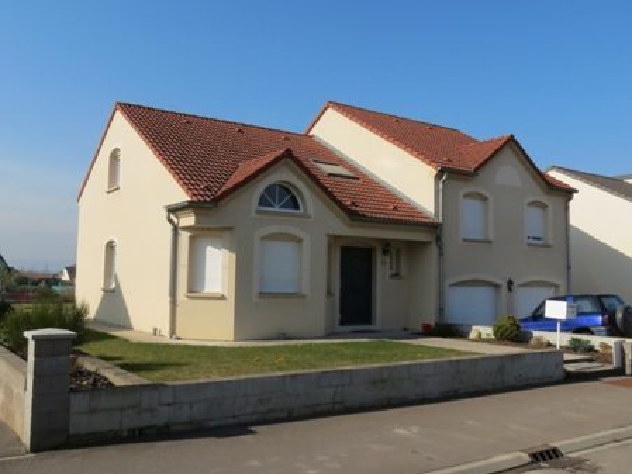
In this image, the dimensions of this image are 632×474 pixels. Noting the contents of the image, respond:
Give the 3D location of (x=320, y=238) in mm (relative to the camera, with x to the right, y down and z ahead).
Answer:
(110, 34, 16692)

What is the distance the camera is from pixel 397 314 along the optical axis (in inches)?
766

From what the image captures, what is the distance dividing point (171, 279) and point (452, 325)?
25.9 feet

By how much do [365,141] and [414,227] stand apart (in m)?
4.92

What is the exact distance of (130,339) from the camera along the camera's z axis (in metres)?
15.1

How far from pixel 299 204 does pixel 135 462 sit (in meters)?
10.2

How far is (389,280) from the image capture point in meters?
19.3

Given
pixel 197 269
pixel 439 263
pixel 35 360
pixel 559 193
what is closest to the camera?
pixel 35 360

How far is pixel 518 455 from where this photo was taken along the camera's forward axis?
7.65 m

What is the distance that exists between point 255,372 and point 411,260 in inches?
419

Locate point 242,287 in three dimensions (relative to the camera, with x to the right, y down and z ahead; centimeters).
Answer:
(-175, 121, 1541)

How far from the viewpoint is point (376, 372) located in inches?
402

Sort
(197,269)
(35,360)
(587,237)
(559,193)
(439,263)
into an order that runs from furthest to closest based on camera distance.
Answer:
(587,237) > (559,193) > (439,263) > (197,269) > (35,360)

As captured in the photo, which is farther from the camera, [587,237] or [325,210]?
[587,237]

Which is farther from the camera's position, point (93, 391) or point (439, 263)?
point (439, 263)

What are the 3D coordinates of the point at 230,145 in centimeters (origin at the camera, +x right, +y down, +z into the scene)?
(-267, -284, 1988)

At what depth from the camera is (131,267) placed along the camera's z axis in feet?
61.0

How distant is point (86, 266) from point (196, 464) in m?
17.3

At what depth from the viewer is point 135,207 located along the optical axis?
18734 mm

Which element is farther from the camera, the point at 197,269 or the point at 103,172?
the point at 103,172

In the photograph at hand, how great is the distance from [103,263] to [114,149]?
3.72m

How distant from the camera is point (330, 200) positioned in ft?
55.4

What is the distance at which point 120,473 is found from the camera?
659 cm
